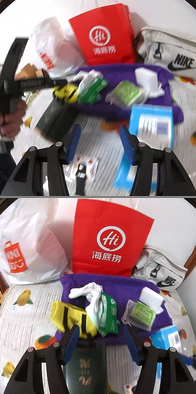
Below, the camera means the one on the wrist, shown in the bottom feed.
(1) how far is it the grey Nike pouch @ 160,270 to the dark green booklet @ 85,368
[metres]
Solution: approximately 0.418 metres
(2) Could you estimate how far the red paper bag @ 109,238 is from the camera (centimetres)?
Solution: approximately 23.6 centimetres
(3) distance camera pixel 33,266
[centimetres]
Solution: approximately 20.1 centimetres
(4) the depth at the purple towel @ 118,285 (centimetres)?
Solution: approximately 33.1 centimetres
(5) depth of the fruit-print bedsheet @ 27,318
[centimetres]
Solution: approximately 20.1 centimetres
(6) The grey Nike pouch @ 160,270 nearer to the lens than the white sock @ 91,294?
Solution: no
